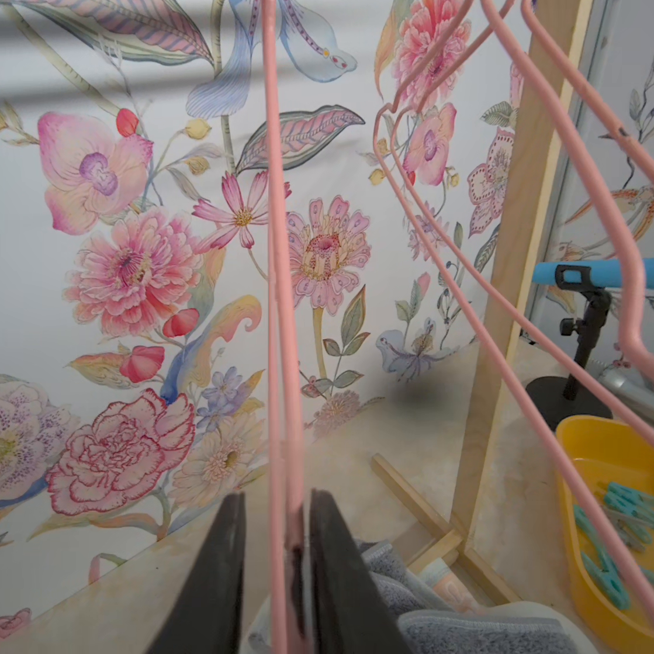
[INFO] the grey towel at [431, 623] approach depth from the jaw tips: 7.5 centimeters.
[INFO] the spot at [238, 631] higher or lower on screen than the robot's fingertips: Lower.
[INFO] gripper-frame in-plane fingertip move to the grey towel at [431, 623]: Right 9.9 centimeters; down 20.6 centimeters.
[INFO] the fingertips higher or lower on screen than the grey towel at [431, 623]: Higher.
